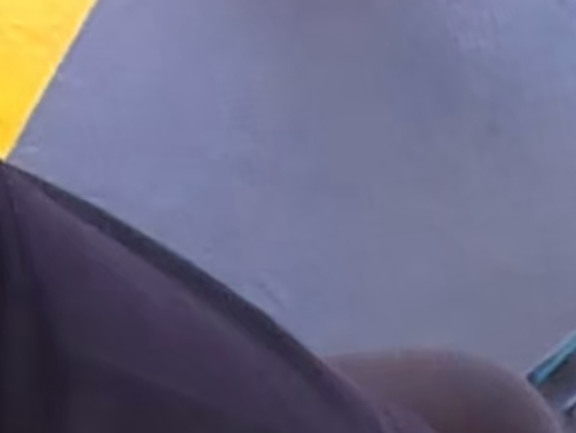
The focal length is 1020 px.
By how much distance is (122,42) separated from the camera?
3.282 feet

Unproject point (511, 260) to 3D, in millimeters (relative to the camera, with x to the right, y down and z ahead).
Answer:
(189, 36, 850)

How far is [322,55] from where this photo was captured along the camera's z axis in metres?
0.97

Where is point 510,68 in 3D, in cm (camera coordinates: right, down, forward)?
(20.8, -13.8, 95.4)

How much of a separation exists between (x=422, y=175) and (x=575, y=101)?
16.8 cm

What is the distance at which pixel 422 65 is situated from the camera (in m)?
0.96

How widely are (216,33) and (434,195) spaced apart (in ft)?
0.90

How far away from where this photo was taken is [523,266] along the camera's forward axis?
33.23 inches

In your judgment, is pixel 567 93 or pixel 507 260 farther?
pixel 567 93

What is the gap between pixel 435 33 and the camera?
1001 mm

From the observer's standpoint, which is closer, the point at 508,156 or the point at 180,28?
the point at 508,156

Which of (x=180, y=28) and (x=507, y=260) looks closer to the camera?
(x=507, y=260)

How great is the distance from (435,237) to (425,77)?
169 mm

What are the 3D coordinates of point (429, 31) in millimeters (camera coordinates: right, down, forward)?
(137, -179, 1000)

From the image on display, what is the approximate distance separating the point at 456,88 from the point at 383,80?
6.8cm

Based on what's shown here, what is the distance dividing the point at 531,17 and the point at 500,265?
26.8cm

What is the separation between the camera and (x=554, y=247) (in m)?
0.85

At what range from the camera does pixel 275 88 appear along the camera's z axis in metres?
0.94

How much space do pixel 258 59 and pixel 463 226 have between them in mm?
251

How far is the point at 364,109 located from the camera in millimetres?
927

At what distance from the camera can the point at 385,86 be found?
943 millimetres
